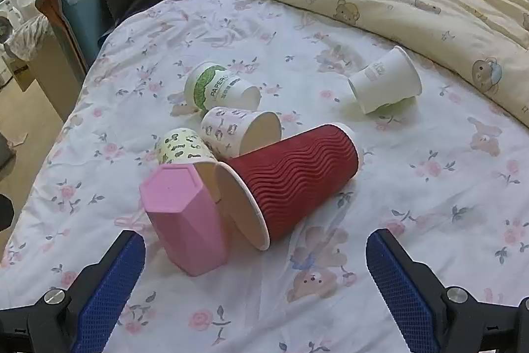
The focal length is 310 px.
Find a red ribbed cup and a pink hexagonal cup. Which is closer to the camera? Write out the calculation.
Red ribbed cup: at (285, 179), depth ≈ 24.5 cm
Pink hexagonal cup: at (181, 208), depth ≈ 20.8 cm
Compare the depths: 20.8 < 24.5
Closer to the camera: pink hexagonal cup
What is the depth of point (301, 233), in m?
0.276
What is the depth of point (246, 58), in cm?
51.6
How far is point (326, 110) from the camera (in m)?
0.401
